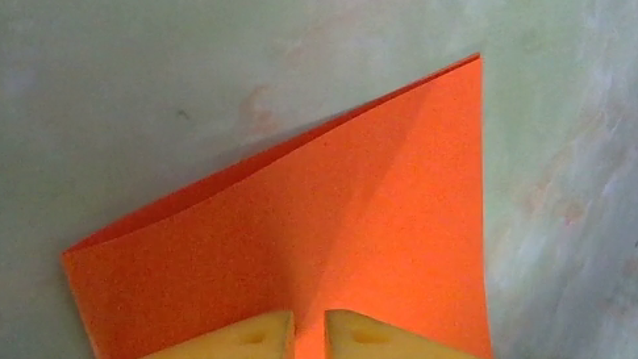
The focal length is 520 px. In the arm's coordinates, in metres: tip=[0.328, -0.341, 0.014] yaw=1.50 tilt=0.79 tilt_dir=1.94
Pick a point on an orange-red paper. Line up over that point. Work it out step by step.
Orange-red paper: at (355, 215)
Spot straight below the gripper: (304, 301)
Gap right in the picture ≈ 0.012 m
Gap up in the picture ≈ 0.014 m
Picture right, in the arm's axes = (cos(yaw), sin(yaw)) = (cos(1.50), sin(1.50)) = (0.071, 0.997)
Picture up, in the arm's axes = (-sin(yaw), cos(yaw)) = (-0.997, 0.071)
Move = gap right * picture right + gap up * picture up = 0.012 * (0.071, 0.997) + 0.014 * (-0.997, 0.071) = (-0.013, 0.013) m
Target = tip + move = (0.328, -0.341) + (-0.013, 0.013) = (0.315, -0.328) m
Length of the move = sqrt((-0.013)^2 + 0.013^2) = 0.018 m
Lined up before moving (within 0.02 m)? 0.018 < 0.02, so yes
